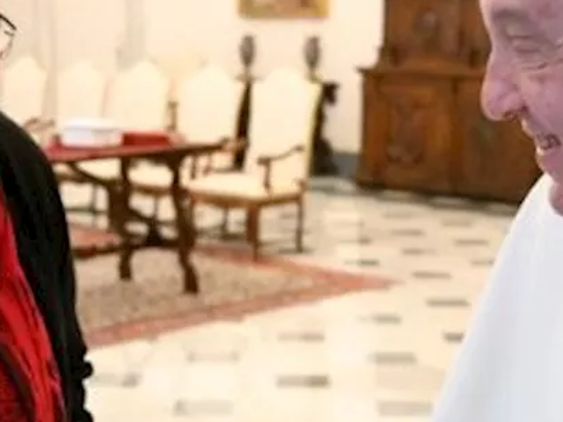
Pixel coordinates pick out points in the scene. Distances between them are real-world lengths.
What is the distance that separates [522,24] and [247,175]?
22.7ft

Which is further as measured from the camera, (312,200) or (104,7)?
(104,7)

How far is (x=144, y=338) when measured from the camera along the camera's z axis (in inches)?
238

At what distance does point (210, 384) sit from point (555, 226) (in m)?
3.89

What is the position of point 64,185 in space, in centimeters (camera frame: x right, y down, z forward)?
(-161, -19, 994)

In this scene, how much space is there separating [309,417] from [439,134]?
17.1ft

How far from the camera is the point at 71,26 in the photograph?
533 inches

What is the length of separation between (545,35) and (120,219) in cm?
601

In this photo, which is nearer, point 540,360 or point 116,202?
point 540,360

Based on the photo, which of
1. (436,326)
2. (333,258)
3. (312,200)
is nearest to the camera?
(436,326)

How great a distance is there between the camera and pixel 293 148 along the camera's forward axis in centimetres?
808

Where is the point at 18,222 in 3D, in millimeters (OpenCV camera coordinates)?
(-321, 15, 1634)

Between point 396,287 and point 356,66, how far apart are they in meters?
3.87

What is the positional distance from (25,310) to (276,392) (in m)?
3.75

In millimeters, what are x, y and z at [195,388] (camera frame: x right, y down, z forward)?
(-342, 704, 5282)

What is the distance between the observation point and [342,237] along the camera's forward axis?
8.68 m

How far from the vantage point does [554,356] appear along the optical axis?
152cm

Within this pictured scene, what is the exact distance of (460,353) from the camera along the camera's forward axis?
1663 mm

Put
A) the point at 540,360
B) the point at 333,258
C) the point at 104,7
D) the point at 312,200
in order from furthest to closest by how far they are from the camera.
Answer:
the point at 104,7 → the point at 312,200 → the point at 333,258 → the point at 540,360

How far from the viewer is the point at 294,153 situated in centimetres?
803

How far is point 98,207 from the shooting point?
32.2 feet

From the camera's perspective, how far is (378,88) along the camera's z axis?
33.4 feet
